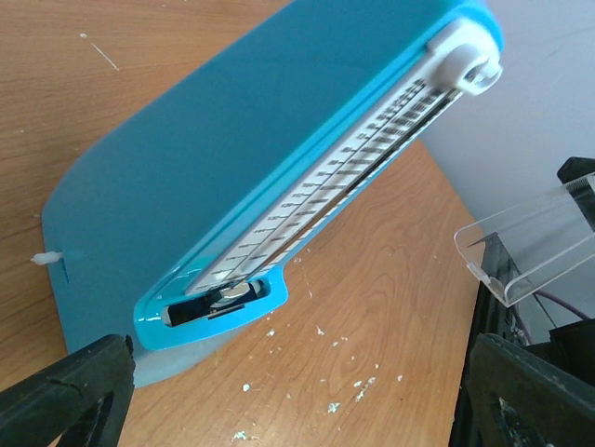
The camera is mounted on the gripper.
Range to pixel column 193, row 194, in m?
0.112 m
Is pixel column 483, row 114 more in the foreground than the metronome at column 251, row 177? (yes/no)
No
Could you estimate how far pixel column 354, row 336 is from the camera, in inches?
12.1 in
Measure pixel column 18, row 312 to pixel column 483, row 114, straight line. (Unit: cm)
67.9 cm
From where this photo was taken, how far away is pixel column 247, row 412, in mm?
216 mm
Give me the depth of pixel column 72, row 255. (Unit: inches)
6.2 in
